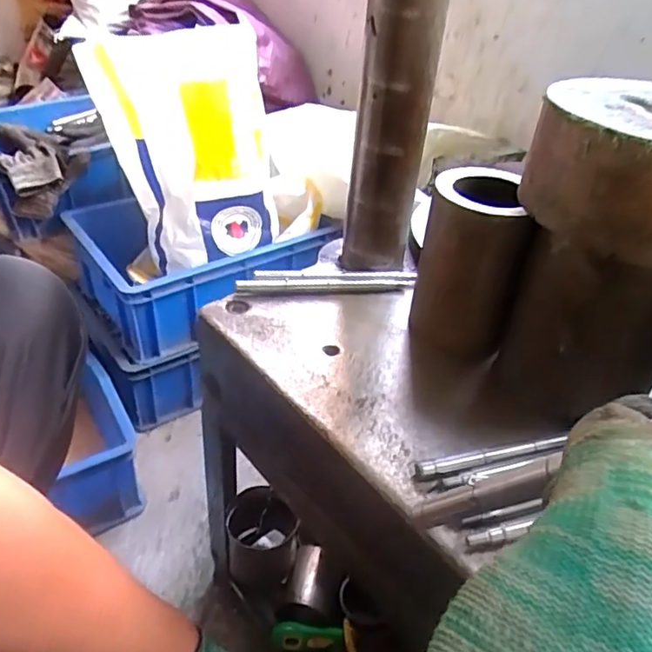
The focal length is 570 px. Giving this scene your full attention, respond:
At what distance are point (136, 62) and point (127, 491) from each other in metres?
0.627

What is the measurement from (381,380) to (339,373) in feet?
0.111

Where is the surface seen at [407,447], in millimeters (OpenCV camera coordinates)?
(57, 85, 403)

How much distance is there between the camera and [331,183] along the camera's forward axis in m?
0.982

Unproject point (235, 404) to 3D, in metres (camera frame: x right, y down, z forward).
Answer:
(-0.083, 0.072, 0.519)

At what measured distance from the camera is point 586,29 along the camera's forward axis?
104.2 cm

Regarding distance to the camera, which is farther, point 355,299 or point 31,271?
point 355,299

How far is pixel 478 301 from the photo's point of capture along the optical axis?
1.494ft

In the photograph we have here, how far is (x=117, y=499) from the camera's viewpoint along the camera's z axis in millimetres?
800

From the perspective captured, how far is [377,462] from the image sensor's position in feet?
1.283

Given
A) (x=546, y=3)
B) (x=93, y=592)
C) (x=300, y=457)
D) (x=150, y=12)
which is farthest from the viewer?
(x=150, y=12)

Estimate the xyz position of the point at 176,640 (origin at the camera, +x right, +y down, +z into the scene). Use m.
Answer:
(-0.122, 0.257, 0.467)

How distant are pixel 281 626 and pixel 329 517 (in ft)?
1.026

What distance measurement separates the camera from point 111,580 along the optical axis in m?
0.414

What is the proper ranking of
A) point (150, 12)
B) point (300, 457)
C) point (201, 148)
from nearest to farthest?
point (300, 457), point (201, 148), point (150, 12)

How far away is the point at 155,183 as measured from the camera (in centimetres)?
91.3

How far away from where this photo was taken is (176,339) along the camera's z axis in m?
0.902

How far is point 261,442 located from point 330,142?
2.619ft

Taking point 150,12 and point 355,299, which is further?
point 150,12

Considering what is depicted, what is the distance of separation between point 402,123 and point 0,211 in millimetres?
853

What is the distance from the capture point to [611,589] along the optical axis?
0.088 metres

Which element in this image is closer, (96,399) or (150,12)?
(96,399)

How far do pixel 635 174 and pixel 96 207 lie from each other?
2.944 ft
